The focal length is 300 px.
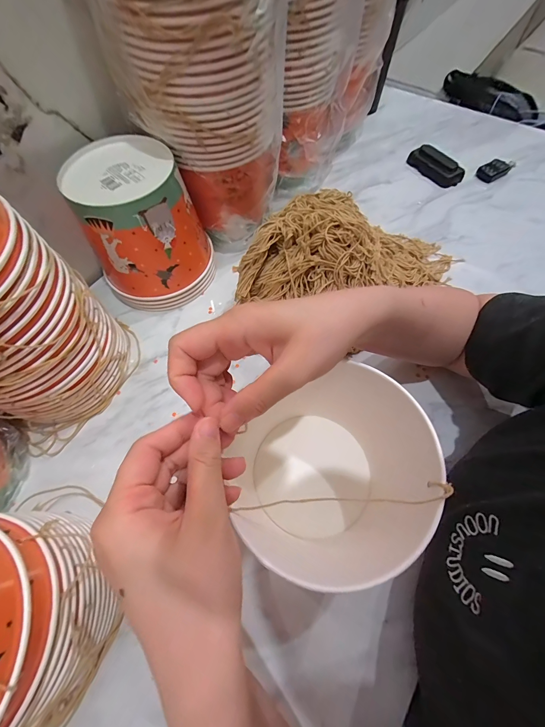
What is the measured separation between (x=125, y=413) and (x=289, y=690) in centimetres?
32.5

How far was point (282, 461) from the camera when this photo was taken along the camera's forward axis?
33.9 cm

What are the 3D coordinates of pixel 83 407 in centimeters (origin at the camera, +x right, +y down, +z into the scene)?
(-22.9, 5.3, 36.0)

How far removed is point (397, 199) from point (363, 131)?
8.65 inches

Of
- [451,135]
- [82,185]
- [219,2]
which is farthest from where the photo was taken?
[451,135]

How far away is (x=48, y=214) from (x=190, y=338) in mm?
349

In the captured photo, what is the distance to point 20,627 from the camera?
19.1 centimetres

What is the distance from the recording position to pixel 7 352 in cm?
25.2

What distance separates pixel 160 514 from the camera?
156 millimetres

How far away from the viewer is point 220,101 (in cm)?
31.5

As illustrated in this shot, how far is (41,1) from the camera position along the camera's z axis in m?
0.285

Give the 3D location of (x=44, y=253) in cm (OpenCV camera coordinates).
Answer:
(-20.9, -10.0, 27.2)

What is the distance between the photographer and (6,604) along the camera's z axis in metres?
0.188

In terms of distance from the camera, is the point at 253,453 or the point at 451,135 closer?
the point at 253,453

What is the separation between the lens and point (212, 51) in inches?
11.03

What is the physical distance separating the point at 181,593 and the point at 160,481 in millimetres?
66

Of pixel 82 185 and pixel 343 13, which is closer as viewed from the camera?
pixel 82 185

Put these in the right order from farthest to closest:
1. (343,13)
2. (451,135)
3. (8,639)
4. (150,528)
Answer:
(451,135), (343,13), (8,639), (150,528)

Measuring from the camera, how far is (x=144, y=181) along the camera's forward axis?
0.340m

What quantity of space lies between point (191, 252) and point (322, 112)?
0.979 feet

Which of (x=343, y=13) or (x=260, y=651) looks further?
(x=343, y=13)

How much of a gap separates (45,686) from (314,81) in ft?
2.249

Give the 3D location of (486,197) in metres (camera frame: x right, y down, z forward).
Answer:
(0.380, -0.295, 0.528)
